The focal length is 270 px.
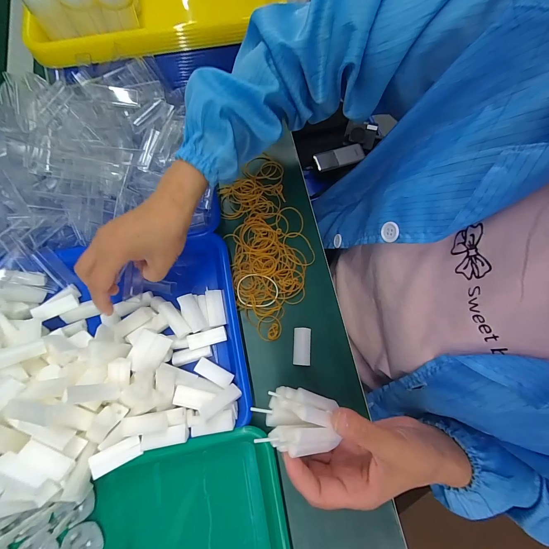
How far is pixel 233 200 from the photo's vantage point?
1.337 feet

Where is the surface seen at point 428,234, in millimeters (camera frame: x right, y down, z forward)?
(134, -35, 239)

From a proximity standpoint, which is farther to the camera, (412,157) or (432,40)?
(412,157)

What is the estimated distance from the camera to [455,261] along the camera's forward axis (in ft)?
0.787

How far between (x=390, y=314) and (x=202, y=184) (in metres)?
0.241

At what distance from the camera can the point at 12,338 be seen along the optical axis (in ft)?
0.977

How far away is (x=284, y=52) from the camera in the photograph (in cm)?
24.5

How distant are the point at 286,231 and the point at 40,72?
1.289ft

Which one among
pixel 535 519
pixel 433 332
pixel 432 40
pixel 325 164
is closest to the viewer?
pixel 432 40

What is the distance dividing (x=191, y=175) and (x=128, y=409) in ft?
0.808

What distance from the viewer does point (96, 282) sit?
26.9 centimetres

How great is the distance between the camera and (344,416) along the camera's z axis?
8.50 inches

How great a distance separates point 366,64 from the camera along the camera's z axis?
0.241 meters

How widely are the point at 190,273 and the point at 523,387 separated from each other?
34.6 cm

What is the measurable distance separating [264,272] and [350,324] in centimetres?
15.7

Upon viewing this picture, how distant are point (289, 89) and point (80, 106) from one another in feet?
0.788

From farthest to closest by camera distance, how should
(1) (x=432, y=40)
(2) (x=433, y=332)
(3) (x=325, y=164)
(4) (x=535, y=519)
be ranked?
(3) (x=325, y=164)
(4) (x=535, y=519)
(2) (x=433, y=332)
(1) (x=432, y=40)

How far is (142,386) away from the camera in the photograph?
0.900 ft

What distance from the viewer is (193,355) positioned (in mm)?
326

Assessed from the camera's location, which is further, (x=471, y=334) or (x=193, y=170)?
(x=193, y=170)

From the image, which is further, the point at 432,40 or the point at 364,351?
the point at 364,351

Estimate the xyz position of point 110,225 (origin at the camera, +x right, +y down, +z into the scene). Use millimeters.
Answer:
(-161, -48, 270)

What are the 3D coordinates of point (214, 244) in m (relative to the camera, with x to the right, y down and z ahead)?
(-0.079, -0.039, 0.363)
